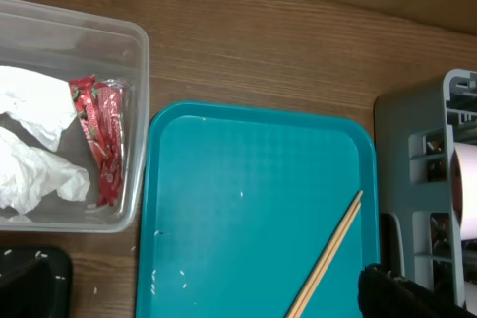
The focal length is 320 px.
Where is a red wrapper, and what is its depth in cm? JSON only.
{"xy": [96, 96], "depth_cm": 33.5}
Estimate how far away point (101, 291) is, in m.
0.341
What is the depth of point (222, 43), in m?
0.418
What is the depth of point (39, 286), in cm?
8.8
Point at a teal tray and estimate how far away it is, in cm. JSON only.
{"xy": [259, 172], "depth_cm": 39.9}
